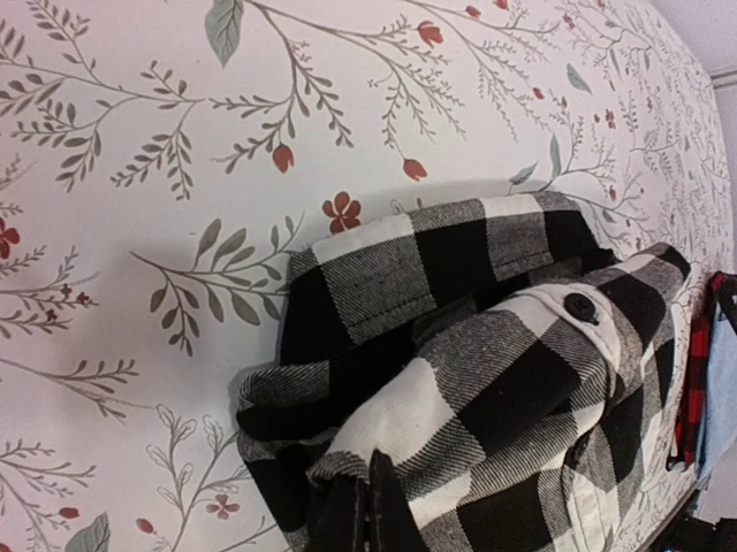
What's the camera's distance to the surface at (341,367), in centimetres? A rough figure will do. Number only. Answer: 13
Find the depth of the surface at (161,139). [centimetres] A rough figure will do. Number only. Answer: 12
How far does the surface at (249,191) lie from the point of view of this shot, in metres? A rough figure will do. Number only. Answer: 0.13
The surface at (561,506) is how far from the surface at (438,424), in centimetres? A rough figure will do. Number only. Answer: 9
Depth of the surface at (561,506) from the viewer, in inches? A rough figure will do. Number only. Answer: 5
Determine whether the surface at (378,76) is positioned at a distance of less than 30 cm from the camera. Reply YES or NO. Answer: YES
